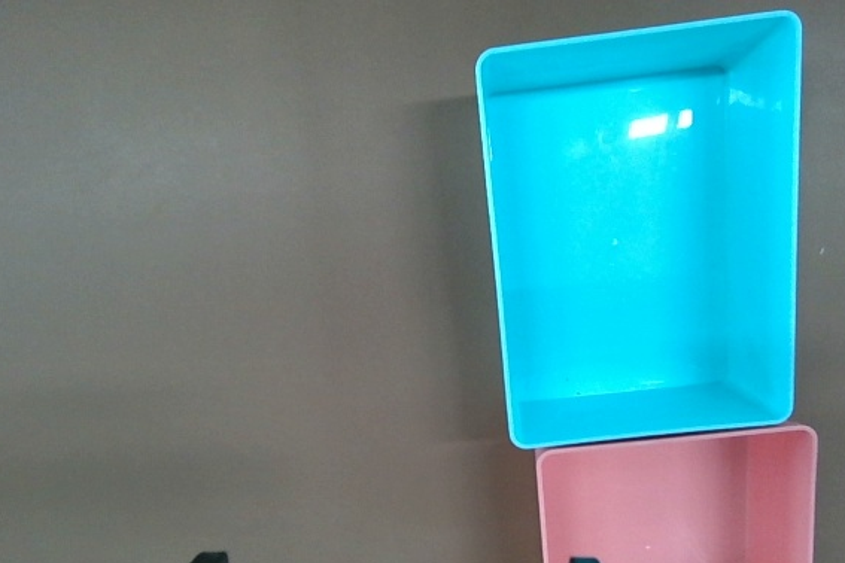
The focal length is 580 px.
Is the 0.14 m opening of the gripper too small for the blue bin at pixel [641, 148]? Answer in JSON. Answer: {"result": true}
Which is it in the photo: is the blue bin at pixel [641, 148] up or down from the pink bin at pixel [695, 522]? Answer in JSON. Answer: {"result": "up"}
